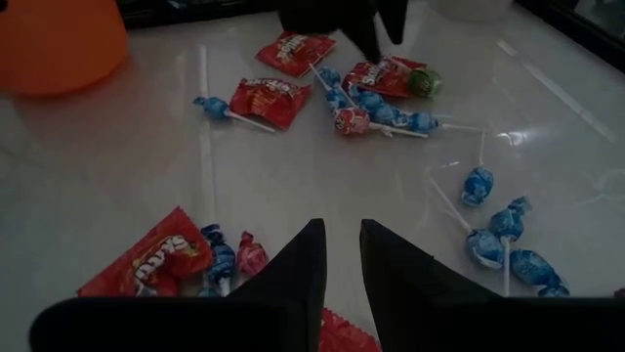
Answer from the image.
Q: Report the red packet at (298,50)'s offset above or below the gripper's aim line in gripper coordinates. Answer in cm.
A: 6.5 up
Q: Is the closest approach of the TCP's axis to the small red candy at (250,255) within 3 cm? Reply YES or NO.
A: NO
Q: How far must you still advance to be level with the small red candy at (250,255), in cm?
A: 8.4
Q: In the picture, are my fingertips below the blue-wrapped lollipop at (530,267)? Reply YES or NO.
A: NO
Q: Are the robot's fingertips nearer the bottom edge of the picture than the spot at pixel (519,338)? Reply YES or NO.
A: NO
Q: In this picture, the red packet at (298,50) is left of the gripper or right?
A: left
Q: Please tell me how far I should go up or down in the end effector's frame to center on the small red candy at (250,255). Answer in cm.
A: 6.7 down
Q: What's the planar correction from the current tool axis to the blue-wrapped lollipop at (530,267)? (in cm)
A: 12.7 right and 6.9 down
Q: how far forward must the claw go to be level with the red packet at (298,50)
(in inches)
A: 12.4
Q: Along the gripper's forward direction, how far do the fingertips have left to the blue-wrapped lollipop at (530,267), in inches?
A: 2.9
